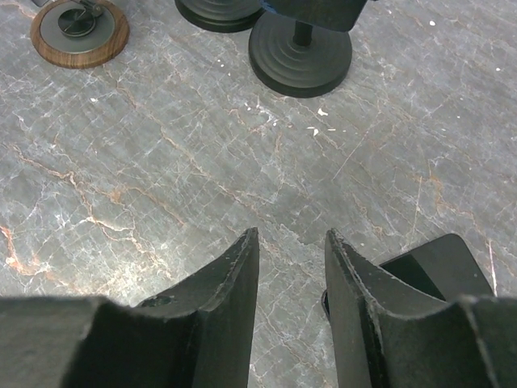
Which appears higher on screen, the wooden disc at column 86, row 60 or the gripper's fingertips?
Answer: The wooden disc at column 86, row 60
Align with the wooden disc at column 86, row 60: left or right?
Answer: Left
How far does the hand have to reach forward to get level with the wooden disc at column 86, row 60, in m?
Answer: 0.244 m
